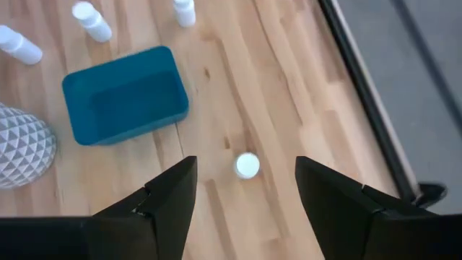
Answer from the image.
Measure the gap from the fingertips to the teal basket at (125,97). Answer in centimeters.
around 40cm
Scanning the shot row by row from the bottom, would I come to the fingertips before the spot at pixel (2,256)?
no
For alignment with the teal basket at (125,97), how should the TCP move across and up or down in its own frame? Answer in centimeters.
21cm to the left, 5cm down
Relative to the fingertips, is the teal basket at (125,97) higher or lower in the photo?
higher
